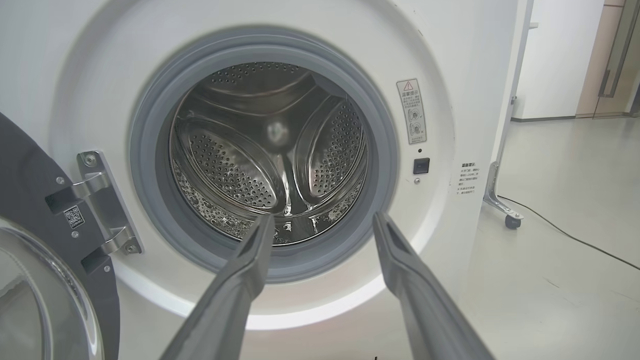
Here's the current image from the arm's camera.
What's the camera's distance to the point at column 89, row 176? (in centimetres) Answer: 26.0
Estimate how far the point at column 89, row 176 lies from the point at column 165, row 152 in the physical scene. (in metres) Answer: 0.079
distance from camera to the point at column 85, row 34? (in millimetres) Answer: 193
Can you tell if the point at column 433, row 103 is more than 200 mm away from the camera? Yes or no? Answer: Yes
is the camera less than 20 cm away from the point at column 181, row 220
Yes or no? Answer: No
